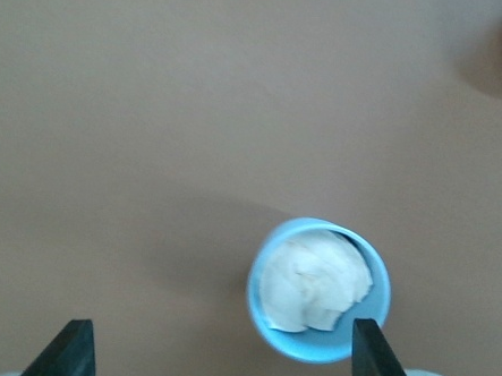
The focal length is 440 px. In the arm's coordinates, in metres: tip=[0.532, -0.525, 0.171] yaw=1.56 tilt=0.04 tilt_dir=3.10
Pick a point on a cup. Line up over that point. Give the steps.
Cup: pixel (318, 287)
Spot straight below the gripper: (239, 230)
Offset right in the image ≈ 0.052 m
Offset up in the image ≈ -0.023 m
Image right, in the arm's axes = (cos(yaw), sin(yaw)) = (cos(1.56), sin(1.56)) = (0.011, 1.000)
Image up, in the arm's axes = (-sin(yaw), cos(yaw)) = (-1.000, 0.011)
Move = offset right × image right + offset up × image up = 0.052 × (0.011, 1.000) + (-0.023) × (-1.000, 0.011) = (0.024, 0.052) m
Target = tip + move = (0.532, -0.525) + (0.024, 0.052) = (0.556, -0.473) m
Distance to move = √(0.024² + 0.052²) = 0.057 m
Already lined up (within 0.02 m)? 0.057 ≥ 0.02, so no
